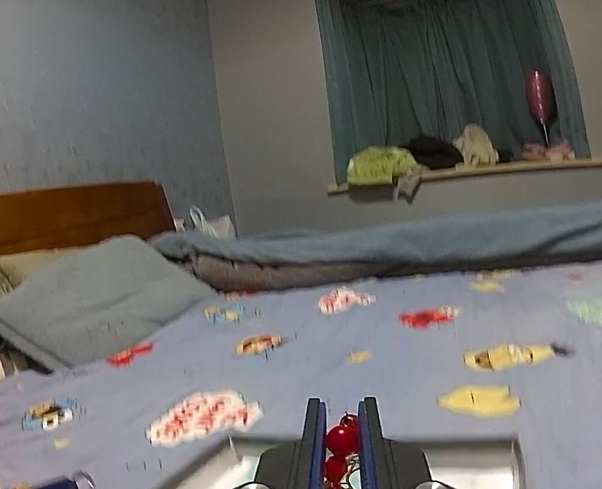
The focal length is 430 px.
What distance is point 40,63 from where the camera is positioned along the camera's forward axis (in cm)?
147.4

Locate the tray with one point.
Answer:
(509, 479)

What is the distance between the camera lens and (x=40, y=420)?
1.917 feet

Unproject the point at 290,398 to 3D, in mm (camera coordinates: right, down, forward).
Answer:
(-16, 211, 562)

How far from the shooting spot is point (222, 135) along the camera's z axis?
273.2 centimetres

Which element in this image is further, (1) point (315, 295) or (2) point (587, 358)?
(1) point (315, 295)

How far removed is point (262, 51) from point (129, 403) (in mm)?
2466

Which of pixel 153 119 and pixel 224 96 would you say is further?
pixel 224 96

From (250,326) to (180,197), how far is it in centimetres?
147.2

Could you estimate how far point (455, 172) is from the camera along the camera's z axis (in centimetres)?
222.6

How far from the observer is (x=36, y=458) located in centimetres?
45.8

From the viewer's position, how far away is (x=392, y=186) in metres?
2.390

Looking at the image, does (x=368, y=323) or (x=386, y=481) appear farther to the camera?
(x=368, y=323)

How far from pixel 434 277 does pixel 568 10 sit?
6.453 feet

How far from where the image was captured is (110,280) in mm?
1197

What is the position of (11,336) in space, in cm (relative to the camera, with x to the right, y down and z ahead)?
(-74.2, 19.9, 88.0)

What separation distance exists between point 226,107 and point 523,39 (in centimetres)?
208.6

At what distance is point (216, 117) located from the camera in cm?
267.7
